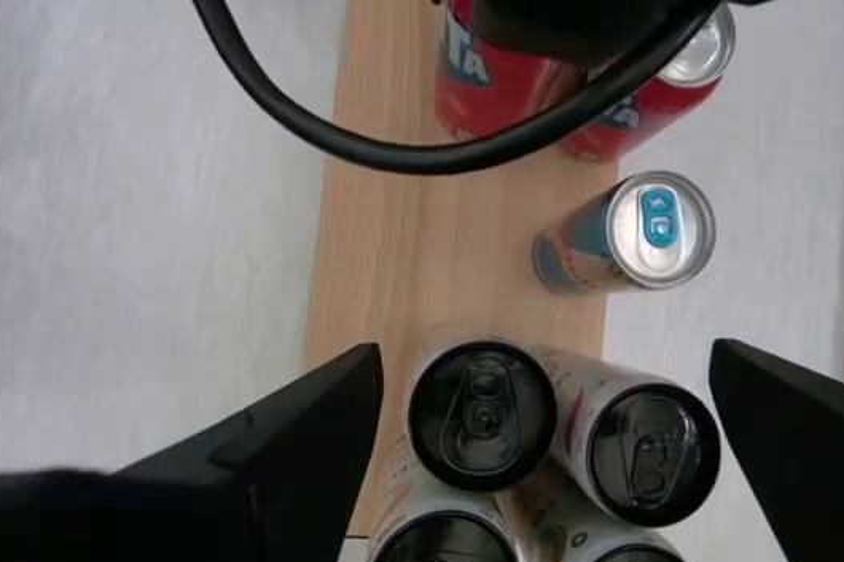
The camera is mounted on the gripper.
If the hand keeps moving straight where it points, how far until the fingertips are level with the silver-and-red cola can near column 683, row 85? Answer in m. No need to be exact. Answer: Around 0.16 m forward.
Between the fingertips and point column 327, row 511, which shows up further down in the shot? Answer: In the shot, point column 327, row 511 appears further down.
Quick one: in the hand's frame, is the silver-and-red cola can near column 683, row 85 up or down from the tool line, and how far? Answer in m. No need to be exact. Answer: In the gripper frame, the vertical correction needed to align with the silver-and-red cola can near column 683, row 85 is 0.06 m up.
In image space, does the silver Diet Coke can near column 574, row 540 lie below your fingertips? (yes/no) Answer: Yes.
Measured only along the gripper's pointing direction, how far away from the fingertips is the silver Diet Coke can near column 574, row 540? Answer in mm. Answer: 58 mm or so.
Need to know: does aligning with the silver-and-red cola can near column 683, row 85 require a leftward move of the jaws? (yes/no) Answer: No.
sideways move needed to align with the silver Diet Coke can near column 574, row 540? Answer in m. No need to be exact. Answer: Roughly 0.02 m right for the silver Diet Coke can near column 574, row 540.
